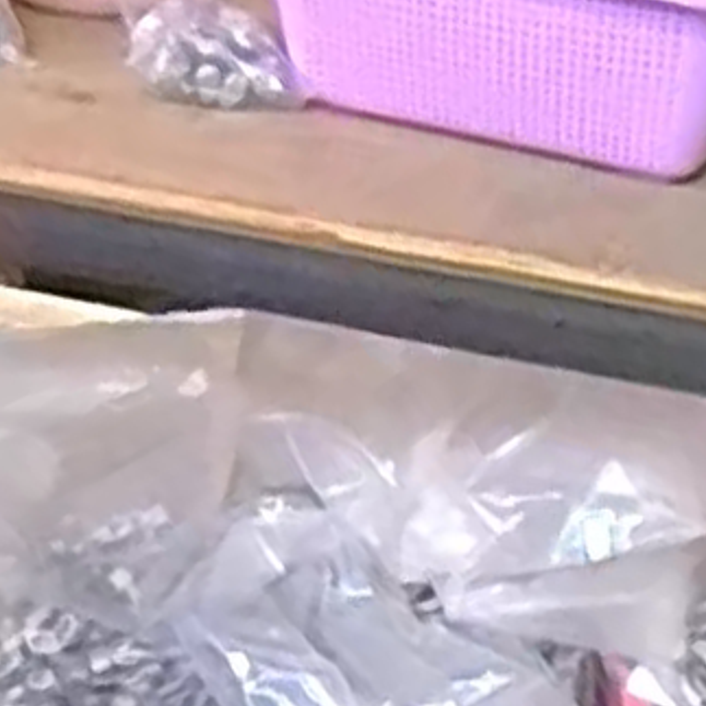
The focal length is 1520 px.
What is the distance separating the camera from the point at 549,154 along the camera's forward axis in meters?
0.58

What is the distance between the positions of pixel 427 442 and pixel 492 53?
0.20 metres

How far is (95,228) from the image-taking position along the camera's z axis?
53.1 cm

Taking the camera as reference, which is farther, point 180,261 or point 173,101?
point 173,101

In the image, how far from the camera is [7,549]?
760 millimetres

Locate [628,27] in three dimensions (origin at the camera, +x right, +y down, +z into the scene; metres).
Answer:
(0.095, -0.113, 0.522)

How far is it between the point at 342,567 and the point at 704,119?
0.980 feet

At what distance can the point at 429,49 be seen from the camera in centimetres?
56.7

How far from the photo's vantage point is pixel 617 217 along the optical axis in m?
0.55

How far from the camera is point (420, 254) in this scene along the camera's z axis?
49.9cm

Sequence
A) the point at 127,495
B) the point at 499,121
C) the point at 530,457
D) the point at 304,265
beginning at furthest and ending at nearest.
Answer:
the point at 127,495 → the point at 530,457 → the point at 499,121 → the point at 304,265

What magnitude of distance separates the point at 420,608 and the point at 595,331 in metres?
0.29

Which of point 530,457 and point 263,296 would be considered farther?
point 530,457

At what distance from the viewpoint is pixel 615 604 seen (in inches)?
26.80

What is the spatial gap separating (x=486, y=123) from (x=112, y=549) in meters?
0.29

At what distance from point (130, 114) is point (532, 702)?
11.64 inches

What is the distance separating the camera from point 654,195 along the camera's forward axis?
0.56 meters

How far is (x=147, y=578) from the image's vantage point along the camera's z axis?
2.338 ft

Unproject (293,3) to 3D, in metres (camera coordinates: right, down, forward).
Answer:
(-0.023, -0.134, 0.576)

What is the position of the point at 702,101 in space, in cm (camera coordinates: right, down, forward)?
(12.2, -8.8, 52.7)

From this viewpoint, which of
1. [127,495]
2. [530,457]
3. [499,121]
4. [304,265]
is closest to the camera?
[304,265]

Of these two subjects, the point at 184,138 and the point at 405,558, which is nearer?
the point at 184,138

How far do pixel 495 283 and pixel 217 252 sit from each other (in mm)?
98
